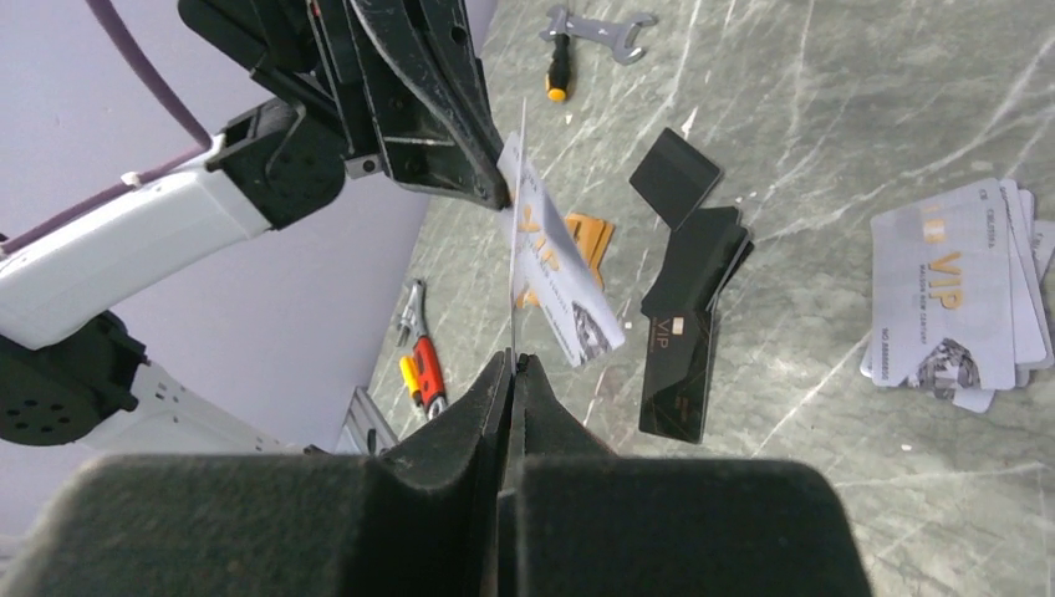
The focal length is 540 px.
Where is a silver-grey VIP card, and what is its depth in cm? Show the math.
Pixel: (943, 336)
Endpoints: (937, 197), (944, 387)
Size in the image = √((944 − 937)² + (387 − 197)²) = 190 px
True size ≈ 9.1 cm
Distance = focal length × true size ÷ size in the image = 540 × 9.1 ÷ 190 = 25.9 cm
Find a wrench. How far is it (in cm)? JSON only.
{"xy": [613, 34], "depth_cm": 52.5}
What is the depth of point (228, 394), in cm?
79.1
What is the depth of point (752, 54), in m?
0.385
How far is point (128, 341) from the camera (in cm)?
42.8
